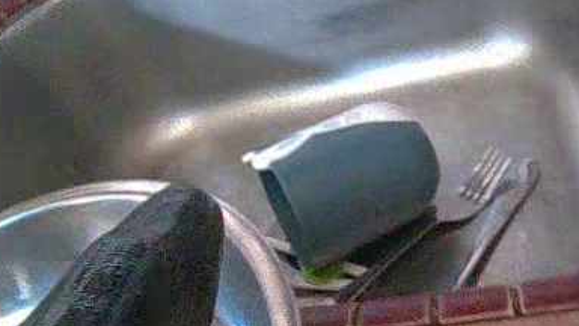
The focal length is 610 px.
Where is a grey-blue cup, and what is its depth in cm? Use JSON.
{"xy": [352, 177], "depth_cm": 32.3}
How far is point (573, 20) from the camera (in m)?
0.379
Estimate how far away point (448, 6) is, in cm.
42.4
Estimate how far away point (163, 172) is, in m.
0.476
